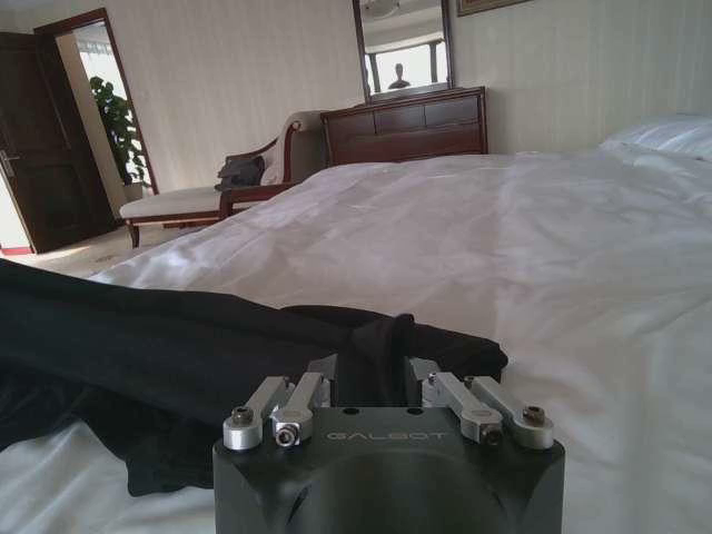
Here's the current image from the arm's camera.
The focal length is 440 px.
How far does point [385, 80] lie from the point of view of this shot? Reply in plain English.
Looks like 338cm.
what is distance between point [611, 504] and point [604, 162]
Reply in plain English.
That's roughly 96cm.
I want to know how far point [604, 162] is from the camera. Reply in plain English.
The camera is 98cm from point [604, 162].
